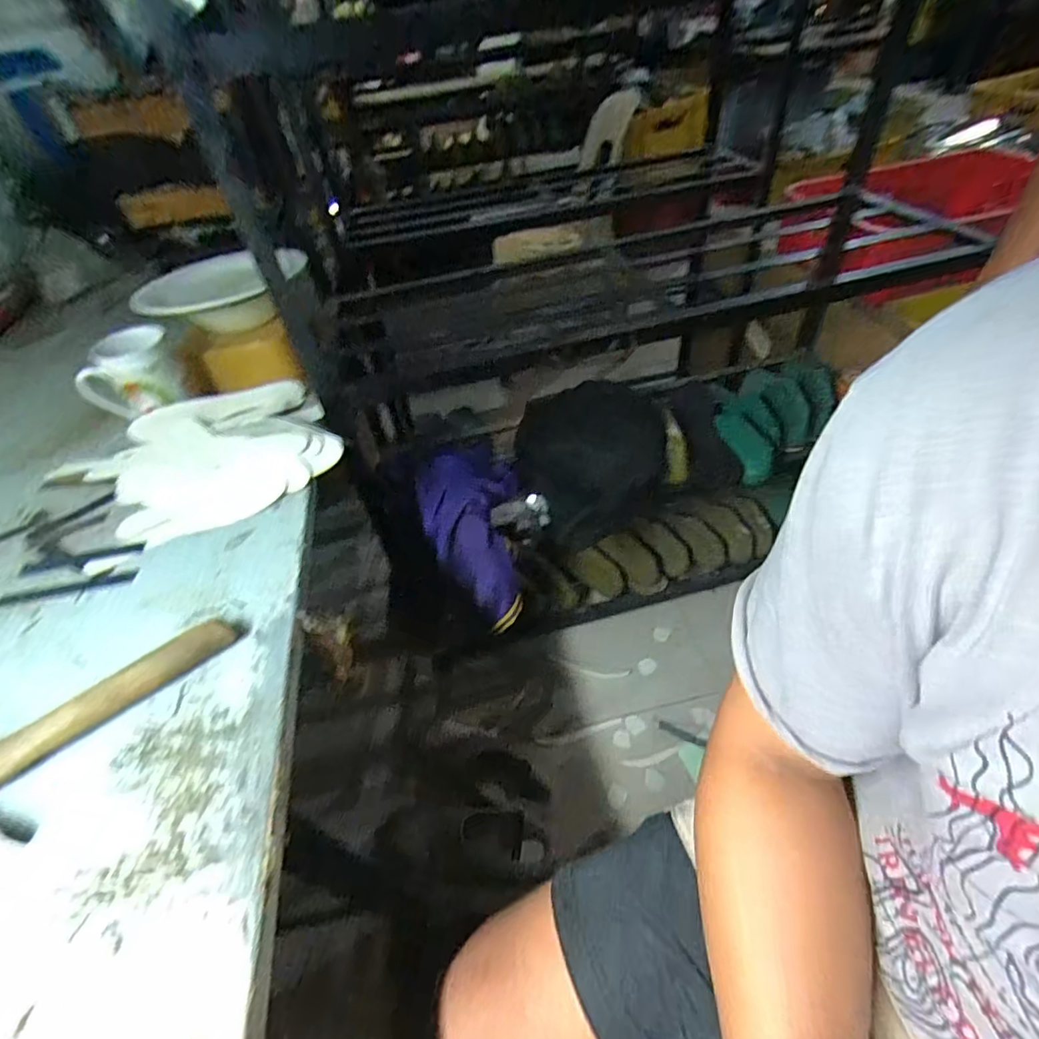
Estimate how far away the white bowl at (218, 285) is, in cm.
70.2
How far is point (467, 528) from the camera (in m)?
0.799
